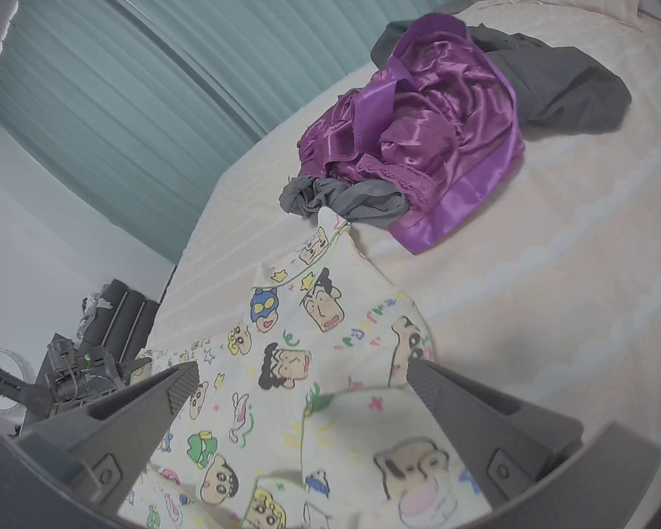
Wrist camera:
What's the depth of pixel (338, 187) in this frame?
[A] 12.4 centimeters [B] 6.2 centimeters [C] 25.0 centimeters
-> [C] 25.0 centimeters
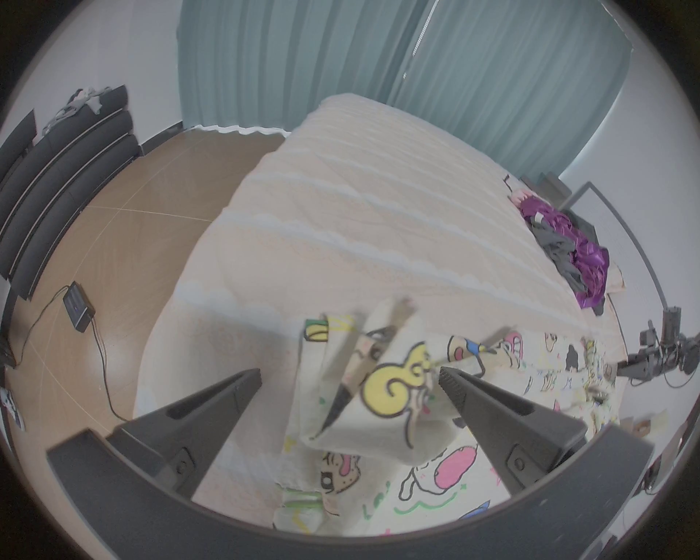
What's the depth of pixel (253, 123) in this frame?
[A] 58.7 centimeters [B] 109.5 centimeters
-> [B] 109.5 centimeters
